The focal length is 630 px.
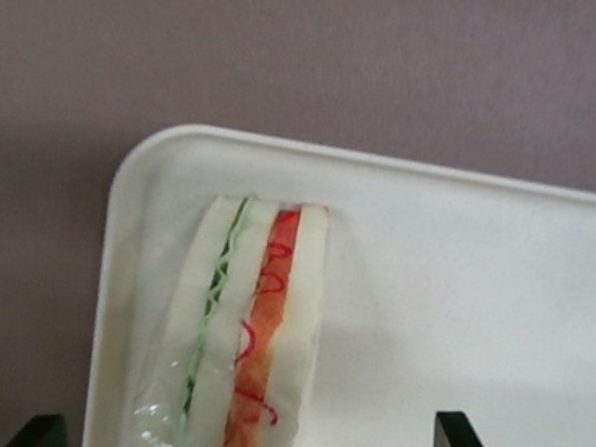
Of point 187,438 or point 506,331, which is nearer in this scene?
point 187,438

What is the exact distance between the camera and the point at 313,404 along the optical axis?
0.881ft

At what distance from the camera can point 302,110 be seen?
0.831 feet

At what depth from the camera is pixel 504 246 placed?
25.6cm

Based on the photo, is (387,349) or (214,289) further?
(387,349)

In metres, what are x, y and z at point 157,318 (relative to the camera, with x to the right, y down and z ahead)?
(-0.058, 0.039, 0.265)

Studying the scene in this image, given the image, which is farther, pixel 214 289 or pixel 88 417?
pixel 88 417

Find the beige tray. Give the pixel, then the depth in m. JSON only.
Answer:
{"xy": [538, 315], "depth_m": 0.259}

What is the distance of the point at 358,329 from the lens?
26.3 centimetres

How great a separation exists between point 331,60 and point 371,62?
0.053 ft

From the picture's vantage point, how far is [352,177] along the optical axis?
0.26 meters

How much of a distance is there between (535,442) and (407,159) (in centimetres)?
13.5

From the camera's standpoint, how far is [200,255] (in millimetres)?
241

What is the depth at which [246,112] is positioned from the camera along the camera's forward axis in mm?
254

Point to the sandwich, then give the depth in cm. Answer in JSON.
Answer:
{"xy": [238, 379], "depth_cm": 20.8}

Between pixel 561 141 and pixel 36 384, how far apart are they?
9.56 inches

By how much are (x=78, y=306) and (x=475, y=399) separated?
17.3 centimetres

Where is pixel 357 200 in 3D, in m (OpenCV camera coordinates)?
(0.024, -0.010, 0.256)

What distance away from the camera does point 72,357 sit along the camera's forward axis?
0.891 ft
